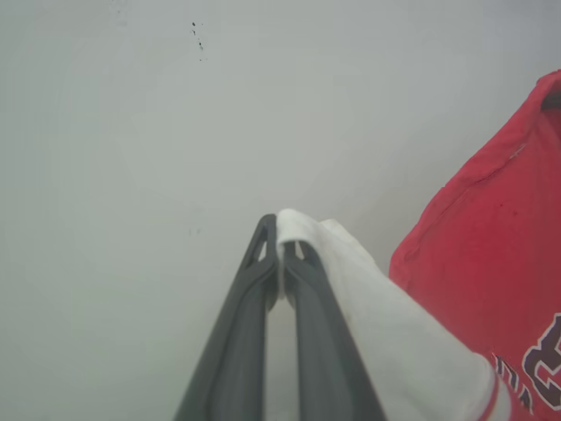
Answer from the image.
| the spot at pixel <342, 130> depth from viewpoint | 48 cm |
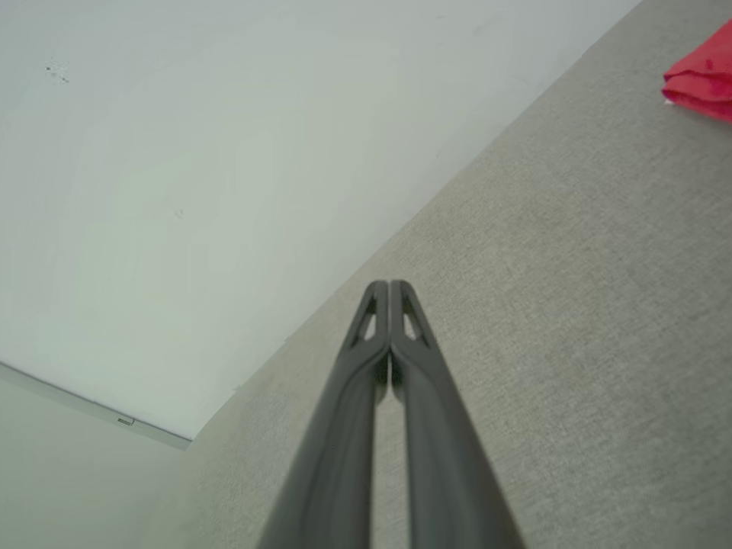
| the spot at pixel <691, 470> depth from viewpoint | 13 cm |
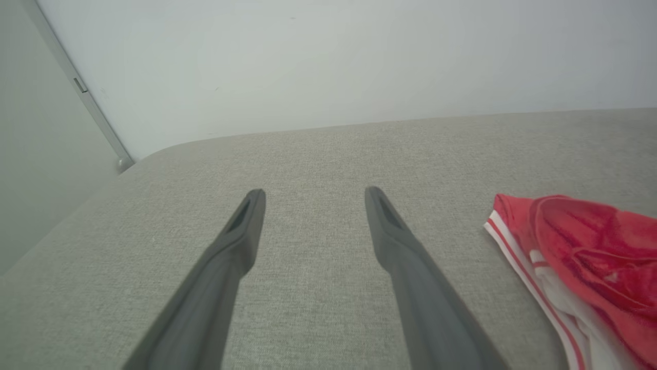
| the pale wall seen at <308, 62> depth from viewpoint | 53 cm |
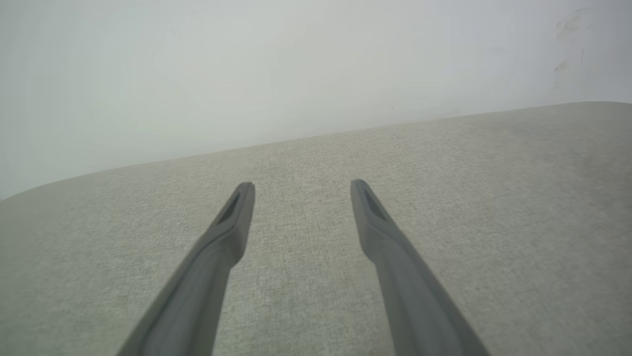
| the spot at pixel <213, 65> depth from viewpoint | 44 cm |
